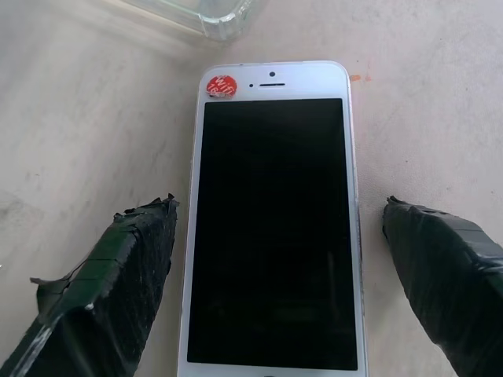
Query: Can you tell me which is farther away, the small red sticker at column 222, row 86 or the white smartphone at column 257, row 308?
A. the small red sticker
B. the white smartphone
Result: A
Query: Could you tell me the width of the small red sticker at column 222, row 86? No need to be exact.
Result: 0.01 metres.
